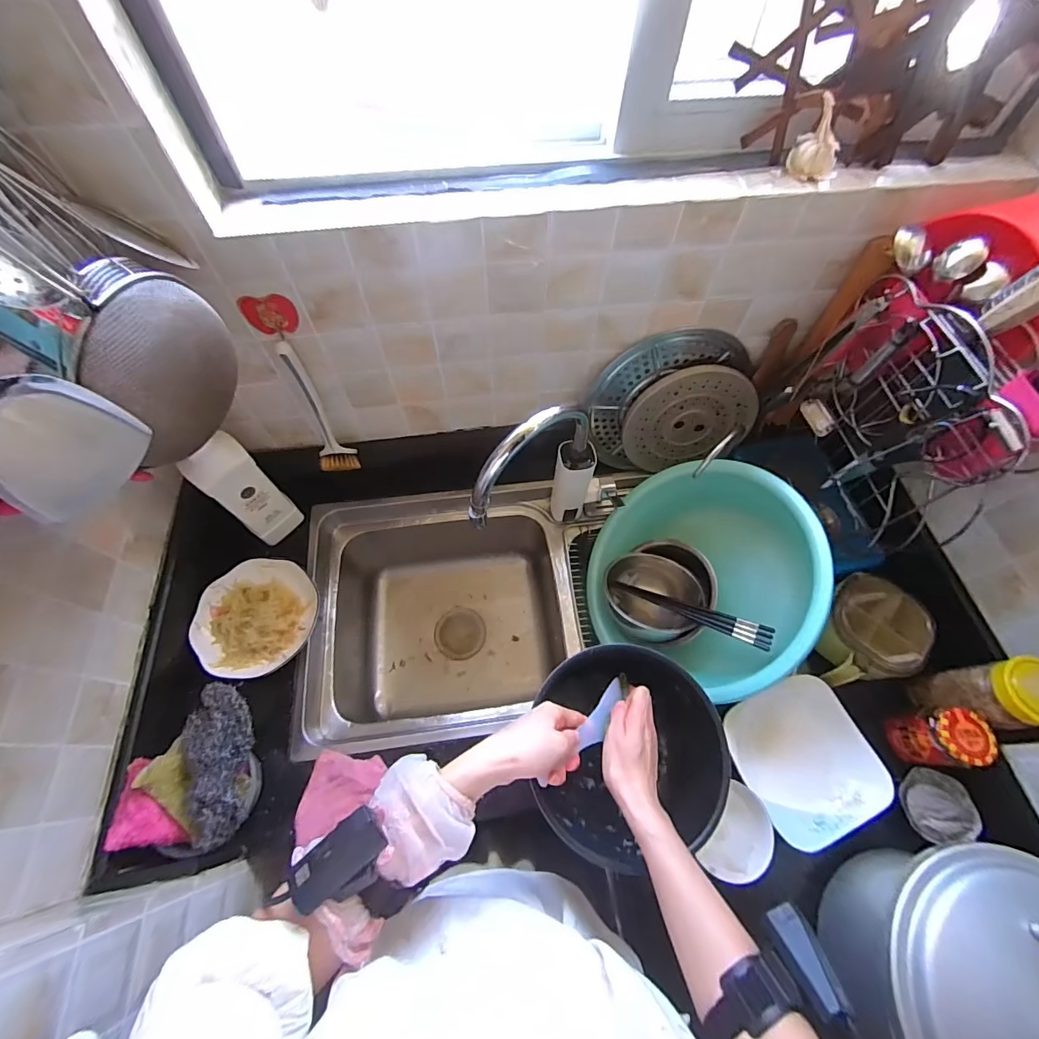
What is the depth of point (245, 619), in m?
0.715
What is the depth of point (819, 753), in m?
0.612
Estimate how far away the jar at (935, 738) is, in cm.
61.8
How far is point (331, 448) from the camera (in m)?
0.654
